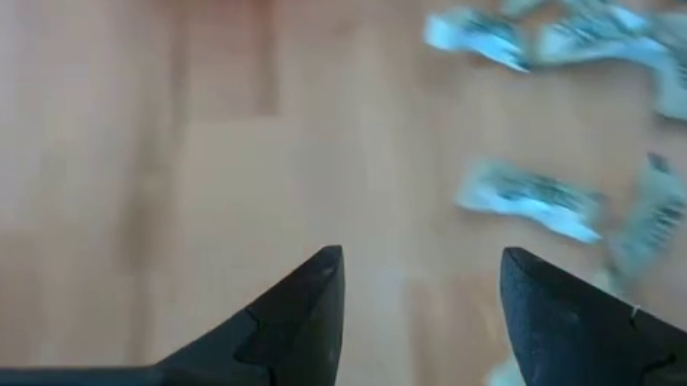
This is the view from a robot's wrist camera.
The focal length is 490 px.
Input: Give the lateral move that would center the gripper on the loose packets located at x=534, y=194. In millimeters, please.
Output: Right 50 millimeters
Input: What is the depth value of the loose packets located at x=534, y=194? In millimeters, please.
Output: 190 millimeters
